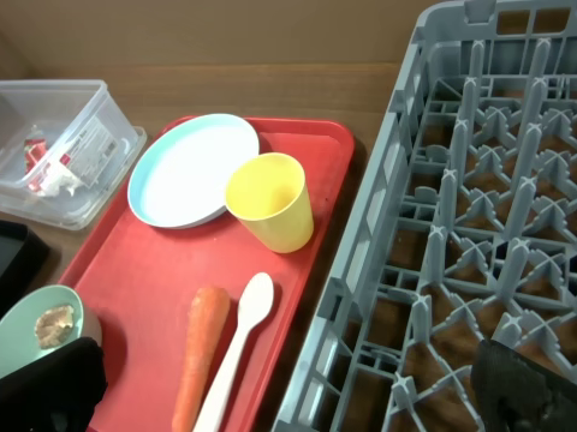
For this image, determine the depth of the spot at pixel x=153, y=373. I need it in cm. Digits only.
=> 37.2
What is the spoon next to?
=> The white spoon is next to the carrot on the red tray.
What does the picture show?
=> A red tray holding a white and pale blue plate, a yellow cup, a white spoon and a carrot sits beside a grey dish rack, with a pale green bowl and a clear plastic container nearby.
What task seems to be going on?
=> The robot seems to be clearing a meal tray, perhaps to load the dishes into the rack.
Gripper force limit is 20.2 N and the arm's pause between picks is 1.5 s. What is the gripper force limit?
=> 20.2 N
